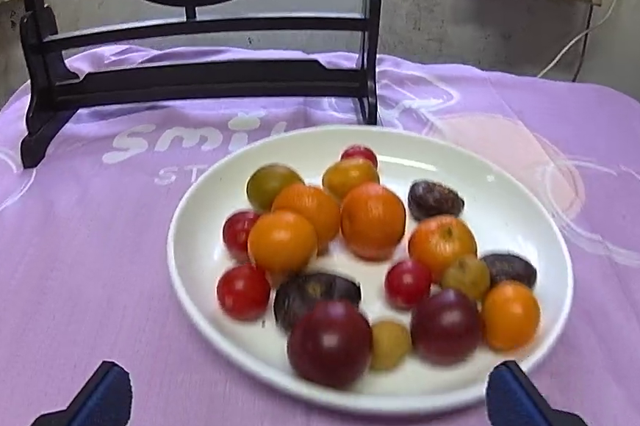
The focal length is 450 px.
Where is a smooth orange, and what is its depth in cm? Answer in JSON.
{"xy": [369, 215], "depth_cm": 27.3}
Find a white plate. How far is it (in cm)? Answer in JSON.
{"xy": [504, 215], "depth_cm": 31.8}
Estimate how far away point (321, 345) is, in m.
0.189
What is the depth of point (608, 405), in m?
0.213
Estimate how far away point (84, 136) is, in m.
0.431
